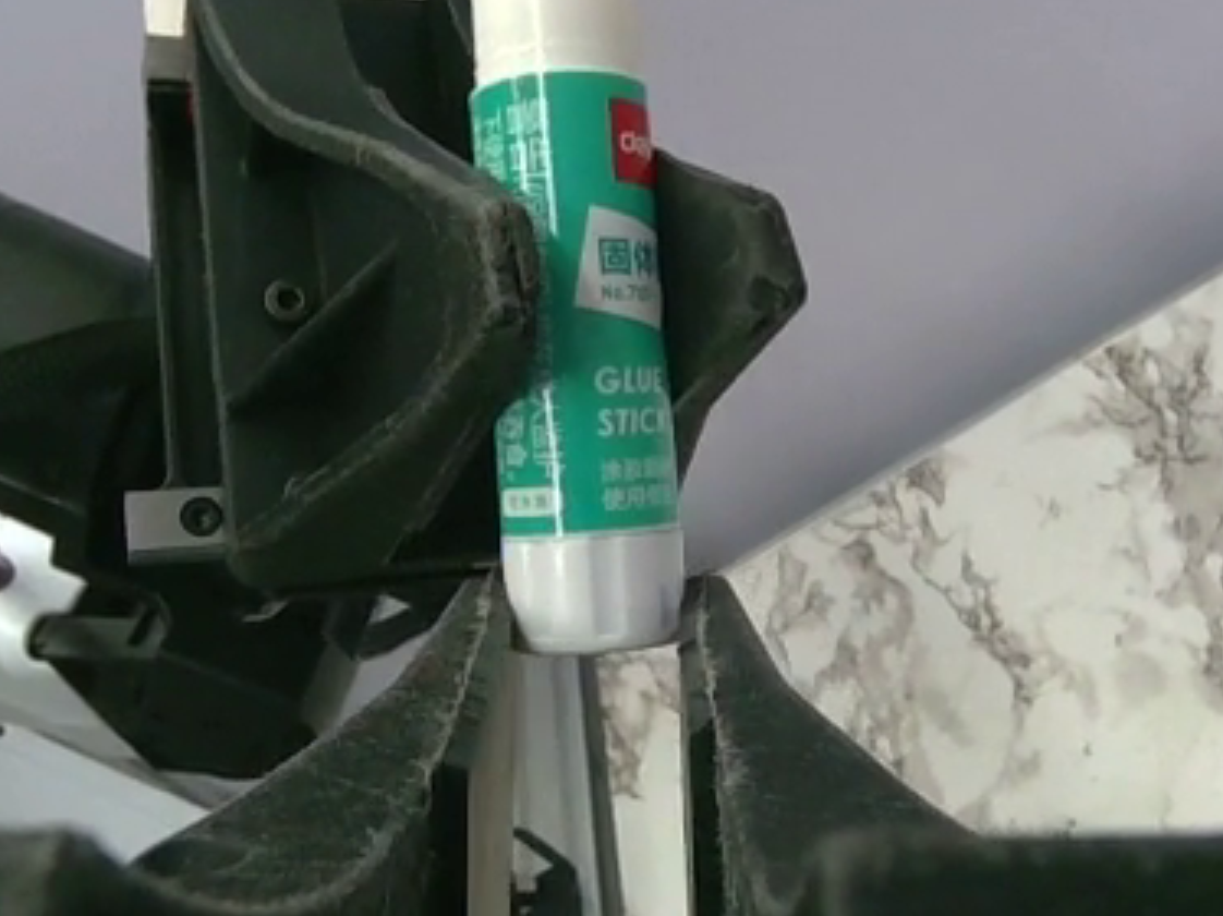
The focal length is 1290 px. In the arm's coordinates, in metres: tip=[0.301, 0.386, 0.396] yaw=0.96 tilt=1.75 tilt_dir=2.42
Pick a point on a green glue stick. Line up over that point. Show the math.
Green glue stick: pixel (560, 112)
Going straight down, the gripper lands at: (617, 602)
Offset right in the picture: about 0.025 m (as if seen from straight overhead; perspective puts the point's pixel left of the landing spot)
Offset up in the picture: about 0.018 m
Picture right, in the arm's axes = (cos(yaw), sin(yaw)) = (cos(0.96), sin(0.96)) = (0.574, 0.819)
Picture up, in the arm's axes = (-sin(yaw), cos(yaw)) = (-0.819, 0.574)
Move = offset right * picture right + offset up * picture up = 0.025 * (0.574, 0.819) + 0.018 * (-0.819, 0.574) = (0.000, 0.031) m
Goal = tip + move = (0.301, 0.386) + (0.000, 0.031) = (0.301, 0.417) m
Length of the move = sqrt(0.000^2 + 0.031^2) = 0.031 m
Lined up already (within 0.02 m)? 0.031 >= 0.02, so no
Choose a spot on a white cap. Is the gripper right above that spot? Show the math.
White cap: pixel (551, 8)
Going straight down, the gripper lands at: (617, 602)
Offset right in the picture: about 0.029 m (as if seen from straight overhead; perspective puts the point's pixel left of the landing spot)
Offset up in the picture: about 0.026 m
Picture right, in the arm's axes = (cos(yaw), sin(yaw)) = (cos(0.96), sin(0.96)) = (0.574, 0.819)
Picture up, in the arm's axes = (-sin(yaw), cos(yaw)) = (-0.819, 0.574)
Move = offset right * picture right + offset up * picture up = 0.029 * (0.574, 0.819) + 0.026 * (-0.819, 0.574) = (-0.005, 0.039) m
Goal = tip + move = (0.301, 0.386) + (-0.005, 0.039) = (0.296, 0.425) m
Length of the move = sqrt((-0.005)^2 + 0.039^2) = 0.039 m
Lined up (within 0.02 m)? 0.039 >= 0.02, so no
